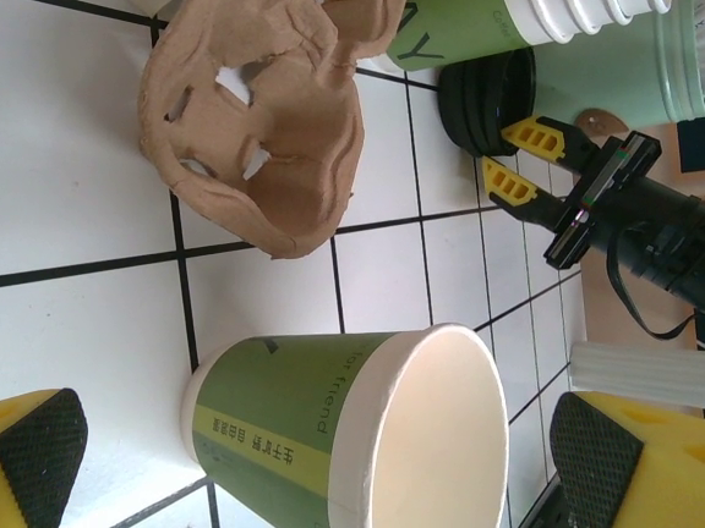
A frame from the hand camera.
Question: How far is the brown pulp cup carrier at (244, 15) beyond where the jaws currently end, along the gripper axis? Roughly is fine.
Answer: 15 centimetres

Question: If the end effector should aim straight at the brown pulp cup carrier at (244, 15), what in-plane move is needed? Roughly is fine.
Answer: 3 centimetres left, 7 centimetres up

